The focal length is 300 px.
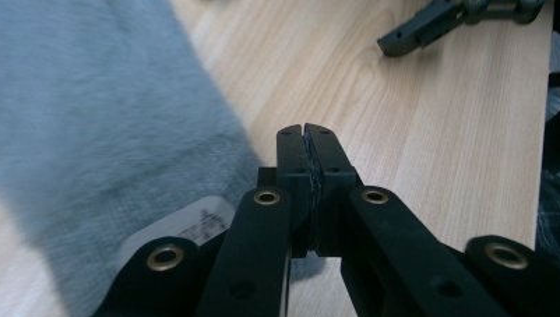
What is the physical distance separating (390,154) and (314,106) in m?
0.05

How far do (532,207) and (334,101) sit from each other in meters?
0.12

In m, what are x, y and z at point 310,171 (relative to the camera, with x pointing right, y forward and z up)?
(0.010, 0.094, -0.004)

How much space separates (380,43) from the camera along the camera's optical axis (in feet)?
0.56

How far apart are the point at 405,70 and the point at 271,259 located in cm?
16.8

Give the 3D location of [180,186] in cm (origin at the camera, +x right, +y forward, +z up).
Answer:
(-4.4, 13.5, -1.2)

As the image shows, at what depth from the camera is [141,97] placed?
0.15 metres

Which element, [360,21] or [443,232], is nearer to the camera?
[443,232]

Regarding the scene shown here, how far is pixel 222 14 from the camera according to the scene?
177mm

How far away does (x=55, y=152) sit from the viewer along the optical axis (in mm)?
130

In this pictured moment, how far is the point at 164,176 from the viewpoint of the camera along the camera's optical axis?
0.445 ft

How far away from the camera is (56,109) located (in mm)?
137

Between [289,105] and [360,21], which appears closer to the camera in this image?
[289,105]

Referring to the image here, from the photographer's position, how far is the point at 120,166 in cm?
13.3

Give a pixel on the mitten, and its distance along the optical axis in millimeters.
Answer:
(91, 106), 141 millimeters

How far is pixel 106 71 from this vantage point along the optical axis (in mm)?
149

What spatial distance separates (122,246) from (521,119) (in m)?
0.23

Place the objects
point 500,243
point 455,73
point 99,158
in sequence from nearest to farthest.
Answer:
point 500,243 → point 99,158 → point 455,73
